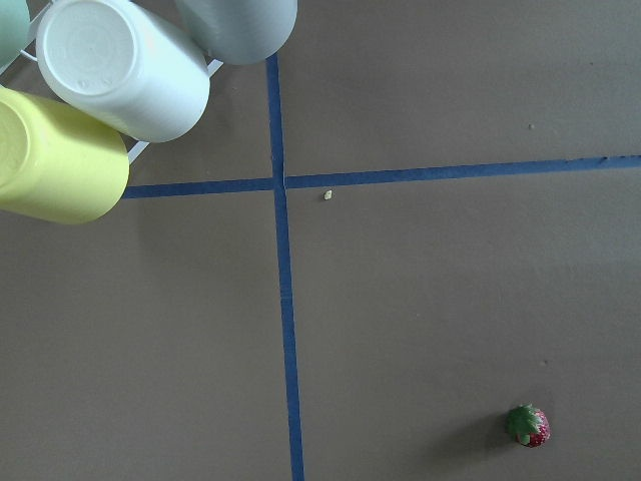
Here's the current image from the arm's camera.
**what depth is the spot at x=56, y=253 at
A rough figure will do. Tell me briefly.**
Approximately 377 mm.

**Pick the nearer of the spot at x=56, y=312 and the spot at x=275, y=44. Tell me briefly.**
The spot at x=275, y=44, I think.

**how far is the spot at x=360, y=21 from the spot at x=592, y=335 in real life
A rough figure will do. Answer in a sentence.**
That's roughly 315 mm.

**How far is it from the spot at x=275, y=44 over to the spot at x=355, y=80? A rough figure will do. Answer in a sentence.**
My estimate is 98 mm.

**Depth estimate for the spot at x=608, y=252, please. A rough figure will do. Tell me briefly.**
Roughly 376 mm from the viewpoint.

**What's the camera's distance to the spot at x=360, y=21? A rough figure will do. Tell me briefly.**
Depth: 374 mm.

